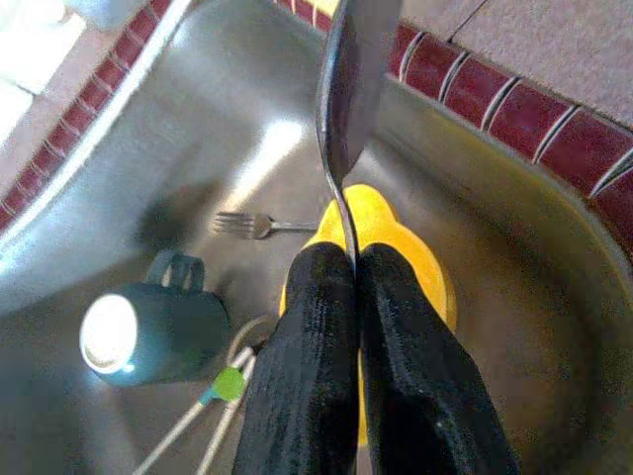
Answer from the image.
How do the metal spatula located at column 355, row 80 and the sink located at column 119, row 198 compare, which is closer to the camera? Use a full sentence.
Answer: Depth-wise, of the metal spatula located at column 355, row 80 and the sink located at column 119, row 198, the nearer is the metal spatula.
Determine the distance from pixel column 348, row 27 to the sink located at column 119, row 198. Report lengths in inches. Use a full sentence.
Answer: From pixel column 348, row 27 to the sink located at column 119, row 198 it is 10.2 inches.
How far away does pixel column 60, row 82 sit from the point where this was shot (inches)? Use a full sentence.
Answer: Pixel column 60, row 82 is at a depth of 11.9 inches.
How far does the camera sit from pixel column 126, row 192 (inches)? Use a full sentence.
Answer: The camera is separated from pixel column 126, row 192 by 11.7 inches.
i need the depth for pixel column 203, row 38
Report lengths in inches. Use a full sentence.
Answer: Pixel column 203, row 38 sits 9.7 inches from the camera.
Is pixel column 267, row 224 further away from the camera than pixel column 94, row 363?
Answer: yes
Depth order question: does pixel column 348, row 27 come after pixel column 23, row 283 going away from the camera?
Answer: no
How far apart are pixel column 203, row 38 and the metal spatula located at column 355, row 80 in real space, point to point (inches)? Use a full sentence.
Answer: In the real scene, pixel column 203, row 38 and the metal spatula located at column 355, row 80 are separated by 7.3 inches, point to point.
